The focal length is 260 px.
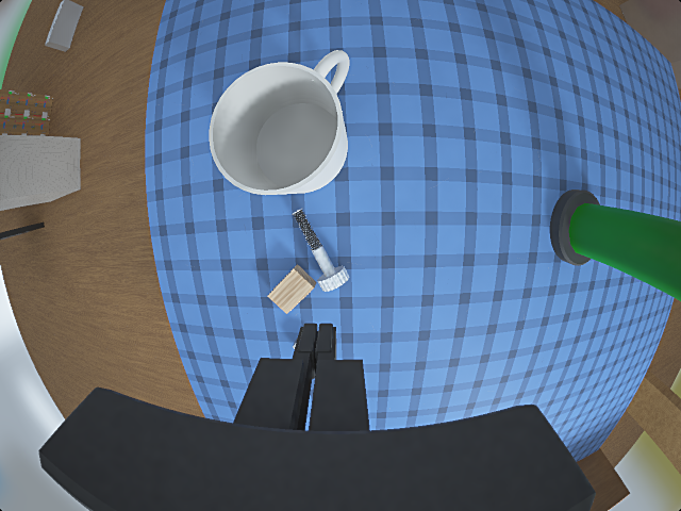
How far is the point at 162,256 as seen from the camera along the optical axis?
272 mm

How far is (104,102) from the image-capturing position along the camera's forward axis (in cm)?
84.6

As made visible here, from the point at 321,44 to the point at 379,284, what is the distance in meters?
0.256

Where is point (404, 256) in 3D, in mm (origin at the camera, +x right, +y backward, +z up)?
(63, -254, -1)

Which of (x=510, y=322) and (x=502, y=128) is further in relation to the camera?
(x=510, y=322)

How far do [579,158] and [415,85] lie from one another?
221mm

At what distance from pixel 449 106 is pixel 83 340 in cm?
244.3

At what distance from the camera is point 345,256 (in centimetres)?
25.8

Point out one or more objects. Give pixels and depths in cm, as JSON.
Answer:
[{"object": "bolt", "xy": [322, 259], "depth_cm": 23.9}, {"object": "block", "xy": [292, 289], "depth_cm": 25.2}, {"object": "mug", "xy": [282, 128], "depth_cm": 22.8}]

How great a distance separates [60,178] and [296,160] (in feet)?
5.316

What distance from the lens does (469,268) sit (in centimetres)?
25.3

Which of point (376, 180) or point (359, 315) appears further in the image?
point (359, 315)

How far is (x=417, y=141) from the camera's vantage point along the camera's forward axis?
227mm

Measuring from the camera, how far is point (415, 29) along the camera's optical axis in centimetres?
19.5

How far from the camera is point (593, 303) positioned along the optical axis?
25.2 centimetres

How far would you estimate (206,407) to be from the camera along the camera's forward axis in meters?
0.330

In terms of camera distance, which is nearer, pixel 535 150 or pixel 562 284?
pixel 535 150

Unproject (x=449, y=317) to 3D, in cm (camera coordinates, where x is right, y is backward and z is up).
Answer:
(11.9, -26.7, -6.8)
